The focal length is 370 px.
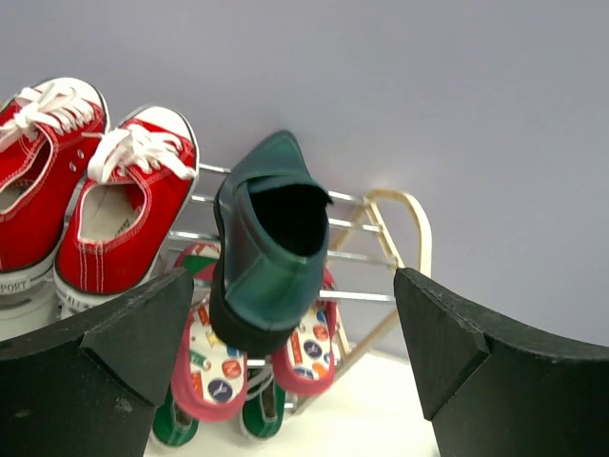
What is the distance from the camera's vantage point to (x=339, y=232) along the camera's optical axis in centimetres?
59.5

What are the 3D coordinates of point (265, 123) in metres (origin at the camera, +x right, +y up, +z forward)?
(-0.054, 0.144, 0.483)

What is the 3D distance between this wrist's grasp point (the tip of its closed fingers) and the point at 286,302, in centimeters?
12.5

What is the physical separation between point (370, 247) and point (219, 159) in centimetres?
27.4

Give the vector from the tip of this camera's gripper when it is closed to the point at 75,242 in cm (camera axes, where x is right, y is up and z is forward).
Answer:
(-13.9, 1.1, 8.1)

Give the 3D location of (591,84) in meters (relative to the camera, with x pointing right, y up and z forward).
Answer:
(0.338, 0.178, 0.439)

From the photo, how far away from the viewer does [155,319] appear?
11.5 centimetres

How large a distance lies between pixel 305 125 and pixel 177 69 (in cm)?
16.9

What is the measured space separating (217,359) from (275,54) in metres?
0.357

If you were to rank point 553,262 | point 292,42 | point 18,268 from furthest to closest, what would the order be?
point 553,262, point 292,42, point 18,268

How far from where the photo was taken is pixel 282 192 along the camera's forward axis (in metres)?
0.341

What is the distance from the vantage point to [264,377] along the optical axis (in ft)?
1.813

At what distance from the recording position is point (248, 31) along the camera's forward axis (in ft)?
1.365

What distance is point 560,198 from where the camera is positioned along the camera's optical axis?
0.535 m

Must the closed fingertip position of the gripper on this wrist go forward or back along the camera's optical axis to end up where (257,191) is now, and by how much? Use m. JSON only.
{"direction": "forward", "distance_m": 0.175}

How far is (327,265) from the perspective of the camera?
648 mm

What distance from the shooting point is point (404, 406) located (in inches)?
29.62

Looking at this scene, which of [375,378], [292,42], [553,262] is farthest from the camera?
[375,378]

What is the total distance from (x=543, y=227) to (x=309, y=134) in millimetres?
388

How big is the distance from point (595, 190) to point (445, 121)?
0.836 feet

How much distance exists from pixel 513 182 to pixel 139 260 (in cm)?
49.3

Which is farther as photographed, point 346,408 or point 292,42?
point 346,408

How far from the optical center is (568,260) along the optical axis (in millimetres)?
604

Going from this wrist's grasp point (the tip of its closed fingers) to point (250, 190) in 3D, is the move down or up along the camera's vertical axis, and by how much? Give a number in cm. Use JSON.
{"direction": "up", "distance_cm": 5.4}

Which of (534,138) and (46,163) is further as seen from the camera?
(534,138)

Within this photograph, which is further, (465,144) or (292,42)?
(465,144)

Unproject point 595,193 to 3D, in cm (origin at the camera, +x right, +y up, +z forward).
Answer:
(41.4, 5.8, 53.0)
